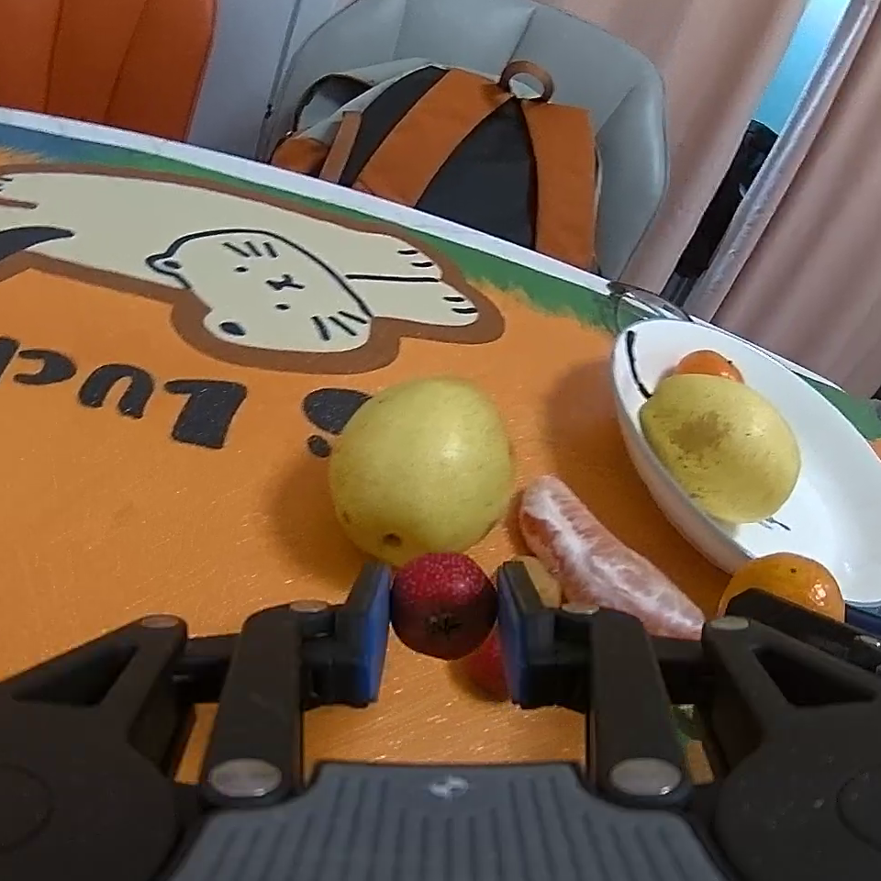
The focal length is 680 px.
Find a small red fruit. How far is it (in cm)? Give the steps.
Pixel: (444, 603)
Edges: (443, 552), (444, 661)
Size in pixels = √((444 − 443)² + (661 − 552)²) = 109 px
Real size ≈ 2.2 cm
Distance from the camera = focal length × real size / size in pixels = 680 × 2.2 / 109 = 13.7 cm
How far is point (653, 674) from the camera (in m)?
0.083
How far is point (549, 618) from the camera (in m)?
0.112
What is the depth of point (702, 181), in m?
1.493
